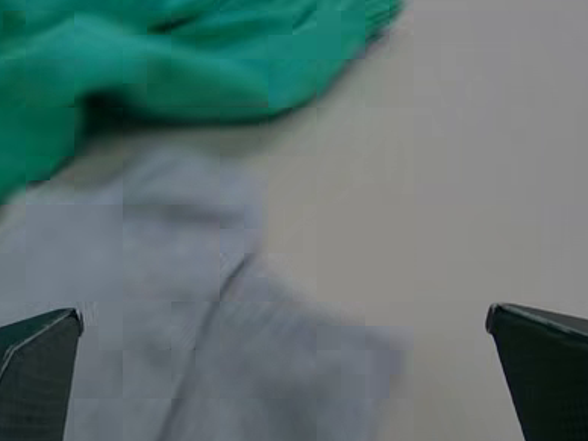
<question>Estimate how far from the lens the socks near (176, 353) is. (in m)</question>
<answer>0.17 meters.</answer>
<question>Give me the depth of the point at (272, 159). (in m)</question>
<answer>0.25 meters.</answer>
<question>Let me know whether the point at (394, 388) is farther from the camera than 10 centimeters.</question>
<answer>Yes.</answer>
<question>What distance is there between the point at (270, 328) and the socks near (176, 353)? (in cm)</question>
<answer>3 centimeters.</answer>
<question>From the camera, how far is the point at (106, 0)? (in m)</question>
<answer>0.29 meters.</answer>
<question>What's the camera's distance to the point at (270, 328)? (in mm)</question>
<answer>174 millimeters.</answer>
